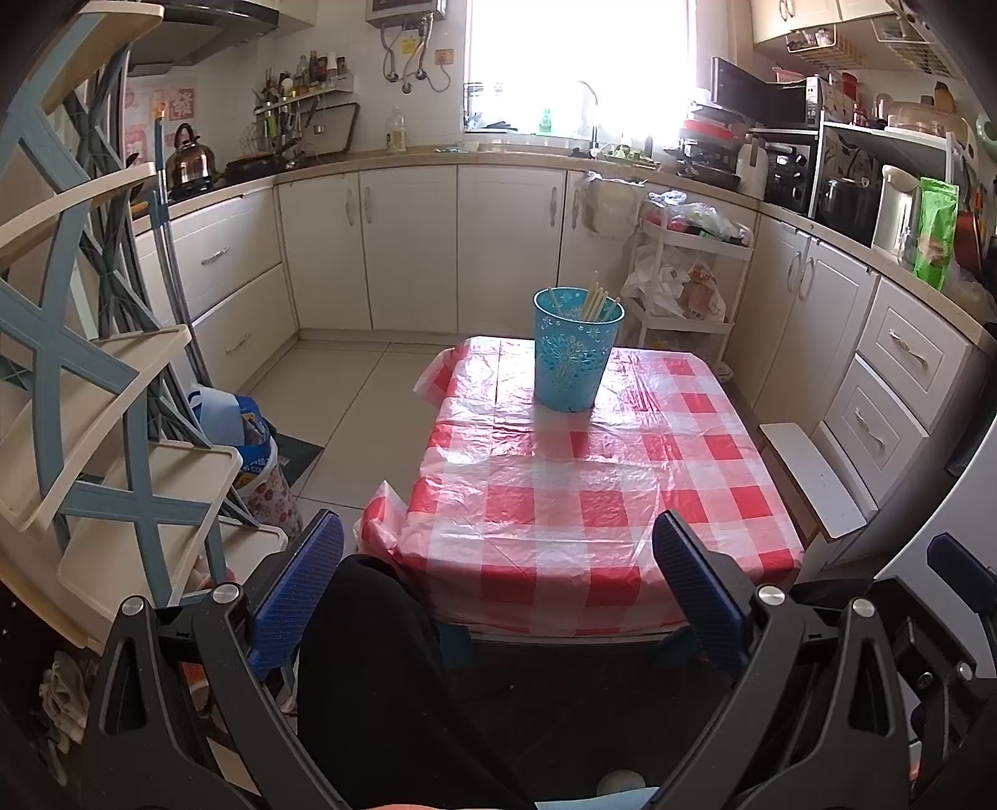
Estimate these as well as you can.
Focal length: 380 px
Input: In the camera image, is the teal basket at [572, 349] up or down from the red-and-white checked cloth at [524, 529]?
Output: Up.
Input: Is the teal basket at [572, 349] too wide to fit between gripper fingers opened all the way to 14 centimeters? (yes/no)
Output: No.
